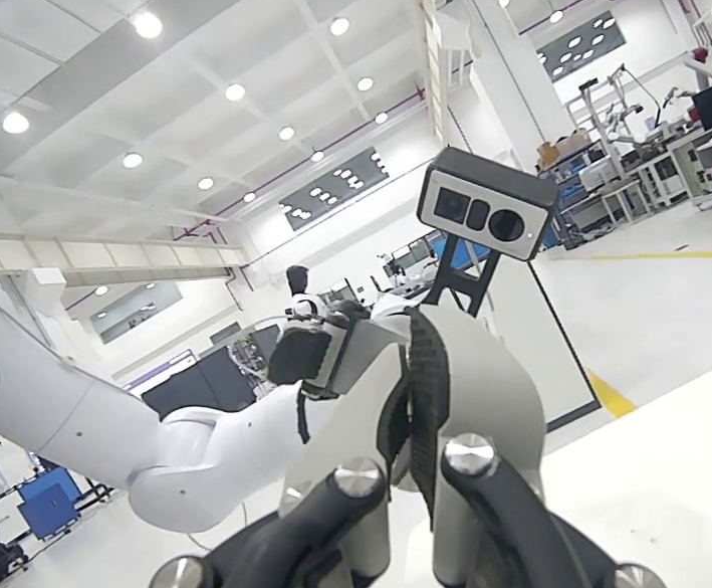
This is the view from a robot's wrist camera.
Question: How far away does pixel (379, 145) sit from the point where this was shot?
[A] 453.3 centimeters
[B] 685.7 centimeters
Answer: [B]

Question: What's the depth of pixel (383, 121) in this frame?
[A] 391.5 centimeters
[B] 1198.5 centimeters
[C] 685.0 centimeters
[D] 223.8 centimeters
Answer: [C]

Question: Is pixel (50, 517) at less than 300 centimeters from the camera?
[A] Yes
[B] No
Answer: [B]

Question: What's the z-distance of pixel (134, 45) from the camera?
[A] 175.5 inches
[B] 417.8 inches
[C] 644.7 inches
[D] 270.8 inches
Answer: [A]

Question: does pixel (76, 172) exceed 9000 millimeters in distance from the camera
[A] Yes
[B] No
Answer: [B]

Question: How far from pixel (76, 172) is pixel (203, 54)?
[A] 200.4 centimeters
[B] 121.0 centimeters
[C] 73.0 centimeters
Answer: [A]

